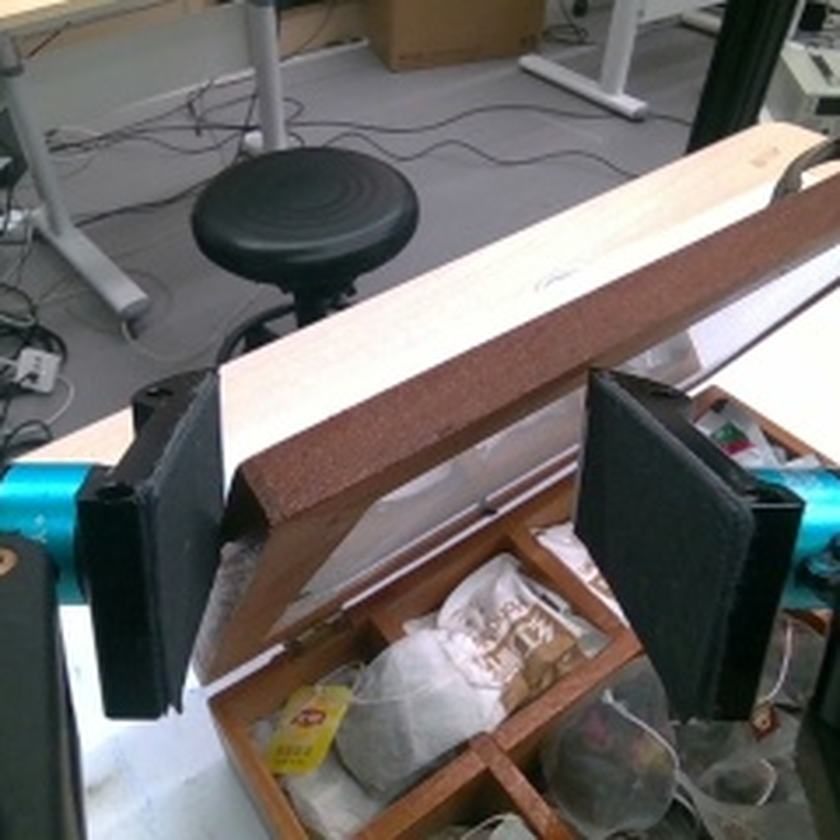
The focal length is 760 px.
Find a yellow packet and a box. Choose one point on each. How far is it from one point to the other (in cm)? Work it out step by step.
Yellow packet: at (316, 705), depth ≈ 25.3 cm
Box: at (453, 40), depth ≈ 248.1 cm
Offset across the image ≈ 139.6 cm
Depth offset = 248.1 - 25.3 = 222.8 cm
Total distance = √(offset across the image² + depth offset²) = √(139.6² + 222.8²) = 262.9 cm
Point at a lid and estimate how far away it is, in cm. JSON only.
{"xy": [313, 481], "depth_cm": 9.9}
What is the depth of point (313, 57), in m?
2.620
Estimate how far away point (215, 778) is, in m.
0.282
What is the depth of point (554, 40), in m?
2.645
